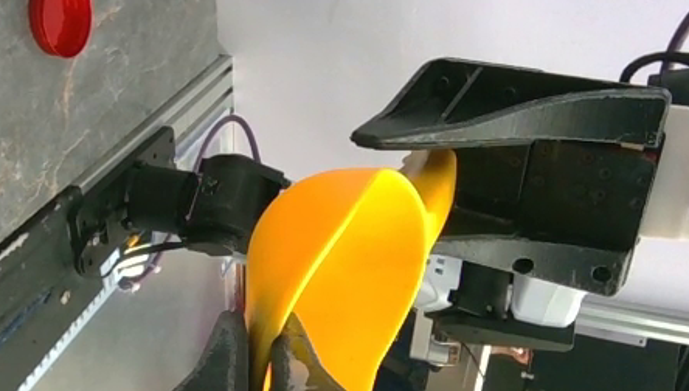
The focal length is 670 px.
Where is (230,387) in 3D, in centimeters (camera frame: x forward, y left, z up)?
(9.1, 1.6, -2.7)

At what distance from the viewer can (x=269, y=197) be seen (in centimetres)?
60.3

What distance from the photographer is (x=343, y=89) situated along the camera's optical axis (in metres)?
0.872

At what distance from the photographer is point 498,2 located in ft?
2.589

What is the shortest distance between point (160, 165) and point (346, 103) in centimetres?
28.7

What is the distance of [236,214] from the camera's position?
1.898 ft

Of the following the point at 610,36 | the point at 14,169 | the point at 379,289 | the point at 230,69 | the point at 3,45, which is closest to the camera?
the point at 379,289

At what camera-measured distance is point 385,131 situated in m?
0.271

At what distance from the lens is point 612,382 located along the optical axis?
108.6 cm

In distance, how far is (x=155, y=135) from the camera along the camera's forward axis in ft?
2.220

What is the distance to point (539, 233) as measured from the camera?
0.305 m

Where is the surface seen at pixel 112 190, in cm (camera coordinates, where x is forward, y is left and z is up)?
(59.2, 21.2, 0.5)

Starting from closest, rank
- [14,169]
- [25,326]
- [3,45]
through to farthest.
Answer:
1. [3,45]
2. [14,169]
3. [25,326]

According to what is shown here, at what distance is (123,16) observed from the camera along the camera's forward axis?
0.586 m

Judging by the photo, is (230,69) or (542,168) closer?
(542,168)

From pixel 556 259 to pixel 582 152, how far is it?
4.7 cm

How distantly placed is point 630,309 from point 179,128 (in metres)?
0.647

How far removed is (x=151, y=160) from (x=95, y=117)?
0.105 meters

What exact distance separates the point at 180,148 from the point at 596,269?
55.0cm

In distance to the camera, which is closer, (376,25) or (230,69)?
(376,25)

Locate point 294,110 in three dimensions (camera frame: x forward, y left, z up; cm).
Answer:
(89.9, 7.0, 11.2)

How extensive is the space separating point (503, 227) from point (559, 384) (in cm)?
89.7

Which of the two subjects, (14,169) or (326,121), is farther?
(326,121)
